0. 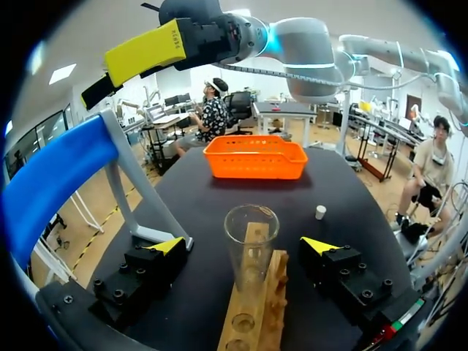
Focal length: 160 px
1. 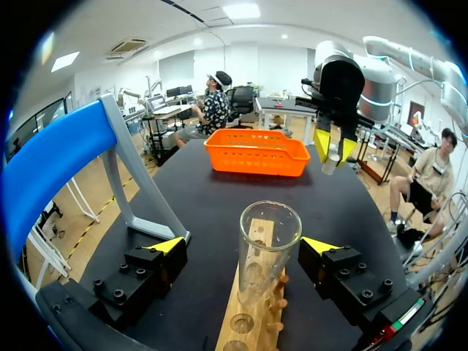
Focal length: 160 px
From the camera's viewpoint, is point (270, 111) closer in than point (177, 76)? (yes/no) yes
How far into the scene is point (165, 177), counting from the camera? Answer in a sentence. Its depth is about 44.0 cm.
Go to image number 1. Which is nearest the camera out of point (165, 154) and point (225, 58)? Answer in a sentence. Point (165, 154) is in front.
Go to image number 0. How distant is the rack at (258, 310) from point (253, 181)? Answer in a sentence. It comes to 35.5 cm.
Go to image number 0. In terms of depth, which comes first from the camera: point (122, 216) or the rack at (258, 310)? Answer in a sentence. It's the rack at (258, 310).
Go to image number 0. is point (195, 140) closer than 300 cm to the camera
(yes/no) yes
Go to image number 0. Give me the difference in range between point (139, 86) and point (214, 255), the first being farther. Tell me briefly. Roughly 352.7 cm.
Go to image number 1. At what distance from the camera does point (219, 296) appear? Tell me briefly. Somewhere near 18.5 cm.
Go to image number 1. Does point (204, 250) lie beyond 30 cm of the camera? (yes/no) no
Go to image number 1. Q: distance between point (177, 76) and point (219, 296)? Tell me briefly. ~623.9 cm
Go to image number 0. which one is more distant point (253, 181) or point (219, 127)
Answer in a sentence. My answer is point (219, 127).
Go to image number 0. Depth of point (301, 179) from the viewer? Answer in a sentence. I'd estimate 43.8 cm.
